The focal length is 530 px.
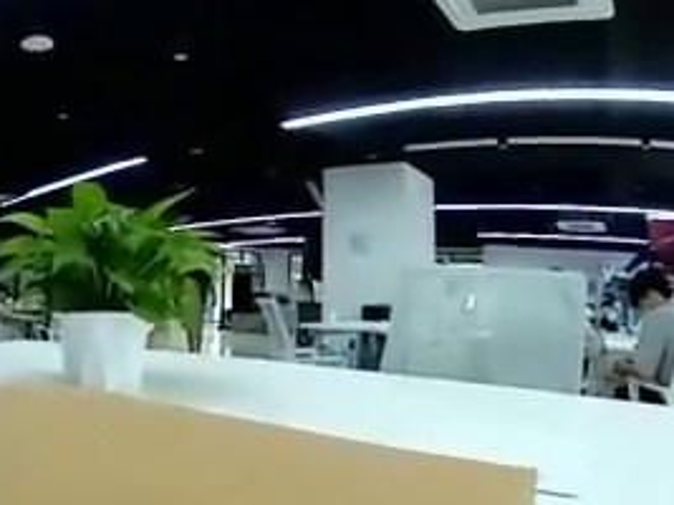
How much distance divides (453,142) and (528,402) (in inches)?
188.46

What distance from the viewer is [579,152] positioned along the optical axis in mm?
5150

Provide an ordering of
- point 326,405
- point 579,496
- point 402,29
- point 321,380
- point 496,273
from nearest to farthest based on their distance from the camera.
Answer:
1. point 579,496
2. point 326,405
3. point 321,380
4. point 496,273
5. point 402,29

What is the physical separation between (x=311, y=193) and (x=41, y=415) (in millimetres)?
5572

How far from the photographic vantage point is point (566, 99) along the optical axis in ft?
13.438

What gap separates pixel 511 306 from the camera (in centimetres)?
112.8

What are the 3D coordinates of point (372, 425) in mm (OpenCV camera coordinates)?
(49, 213, 643)

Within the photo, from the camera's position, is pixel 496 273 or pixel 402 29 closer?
pixel 496 273

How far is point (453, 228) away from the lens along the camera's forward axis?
624.4 centimetres

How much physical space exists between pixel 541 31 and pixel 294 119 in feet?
7.667

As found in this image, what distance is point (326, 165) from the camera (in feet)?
18.132

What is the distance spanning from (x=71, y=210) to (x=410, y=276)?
2.537ft

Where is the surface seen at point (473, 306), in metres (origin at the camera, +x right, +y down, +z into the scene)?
(0.307, 0.108, 1.161)

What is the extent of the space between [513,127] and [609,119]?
969mm

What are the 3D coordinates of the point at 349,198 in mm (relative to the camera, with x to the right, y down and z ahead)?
(140, -548, 5387)

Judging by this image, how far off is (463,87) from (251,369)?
135.55 inches

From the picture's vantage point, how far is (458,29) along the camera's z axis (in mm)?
2912

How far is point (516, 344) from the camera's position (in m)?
1.090

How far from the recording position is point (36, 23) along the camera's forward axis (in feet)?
9.032

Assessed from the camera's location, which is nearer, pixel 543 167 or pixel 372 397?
pixel 372 397

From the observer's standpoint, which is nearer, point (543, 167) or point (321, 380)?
point (321, 380)

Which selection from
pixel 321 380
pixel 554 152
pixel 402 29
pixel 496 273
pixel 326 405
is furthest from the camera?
pixel 554 152

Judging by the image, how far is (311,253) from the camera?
556.4cm
